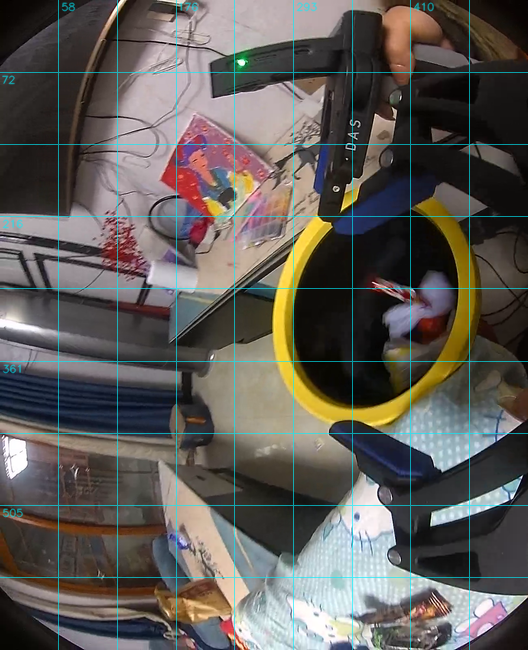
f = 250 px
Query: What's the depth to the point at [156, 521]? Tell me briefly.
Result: Roughly 63.6 in from the viewpoint.
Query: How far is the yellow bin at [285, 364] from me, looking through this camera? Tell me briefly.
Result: I'd say 12.7 in.
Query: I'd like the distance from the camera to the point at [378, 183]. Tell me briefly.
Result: Approximately 2.9 in.
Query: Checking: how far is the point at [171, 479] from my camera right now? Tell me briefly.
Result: Looks like 40.0 in.
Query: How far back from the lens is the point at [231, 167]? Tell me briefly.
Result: About 24.0 in from the camera.
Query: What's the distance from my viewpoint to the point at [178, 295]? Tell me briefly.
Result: Estimated at 45.5 in.
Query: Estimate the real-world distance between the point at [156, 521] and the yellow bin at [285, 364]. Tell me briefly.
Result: It's about 95.4 in.
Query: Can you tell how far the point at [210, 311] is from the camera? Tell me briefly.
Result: 32.7 in.
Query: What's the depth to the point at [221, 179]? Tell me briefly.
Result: Roughly 25.6 in.
